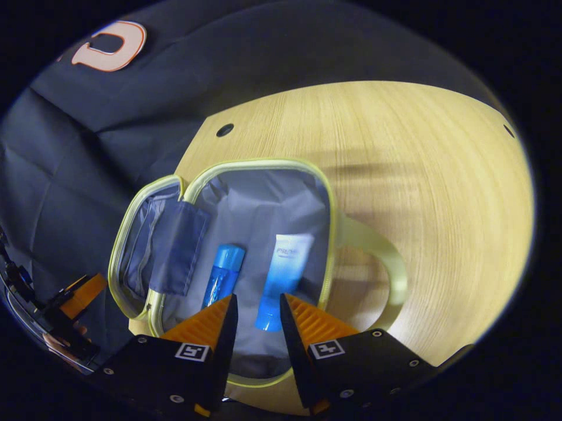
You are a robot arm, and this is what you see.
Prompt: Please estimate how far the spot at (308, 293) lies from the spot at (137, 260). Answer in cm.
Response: 35.9 centimeters or so.

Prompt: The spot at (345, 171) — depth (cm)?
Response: I'd estimate 27.0 centimeters.

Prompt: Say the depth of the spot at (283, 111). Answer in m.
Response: About 0.385 meters.

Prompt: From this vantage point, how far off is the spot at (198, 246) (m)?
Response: 0.272 meters, roughly.

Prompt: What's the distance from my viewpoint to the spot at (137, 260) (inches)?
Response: Estimated at 12.0 inches.

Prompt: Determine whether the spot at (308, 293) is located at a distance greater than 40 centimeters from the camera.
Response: nope

